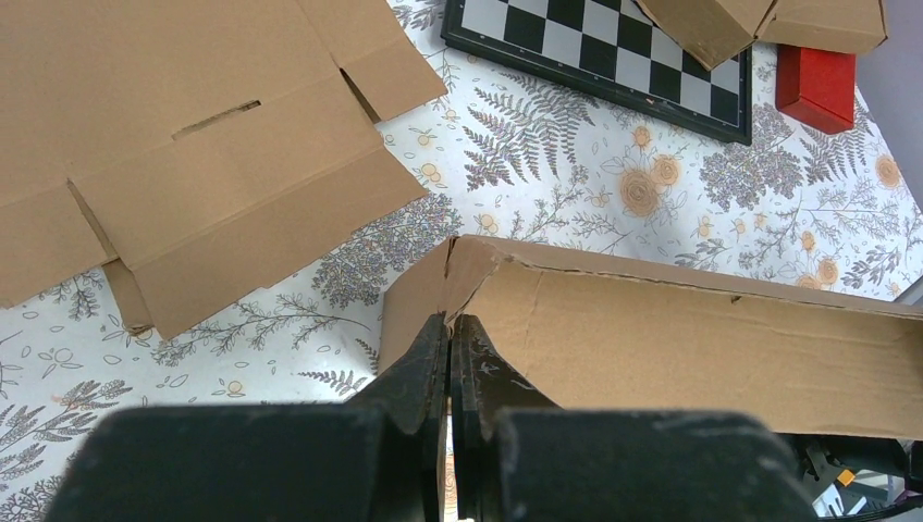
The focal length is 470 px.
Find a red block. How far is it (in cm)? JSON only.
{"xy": [816, 88], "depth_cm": 48.9}
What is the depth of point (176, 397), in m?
0.283
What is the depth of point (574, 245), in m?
0.390
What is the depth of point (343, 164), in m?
0.319
